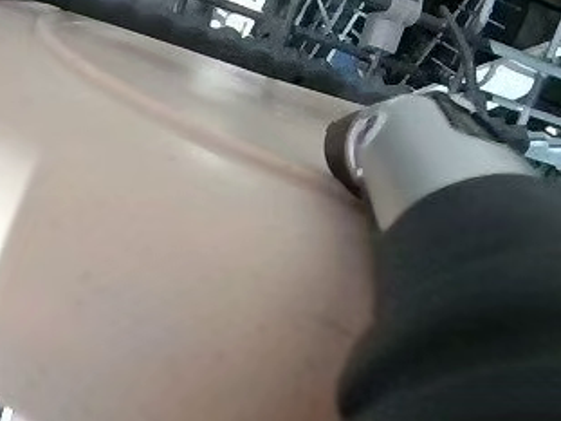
- Work out how far pixel (x=85, y=168) is from the camera's viewpoint. In millimeters, please. Answer in JSON.
- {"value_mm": 86}
- Could you estimate how far the cream plate @ (x=91, y=255) is from the camera in millimeters? Answer in JSON.
- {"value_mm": 82}
- How far off is pixel (x=110, y=196) from whoever took this picture in millimeters? Answer in JSON.
- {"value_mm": 84}
- Is pixel (x=403, y=154) less than 60 mm out from the lens? Answer in JSON.
- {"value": false}
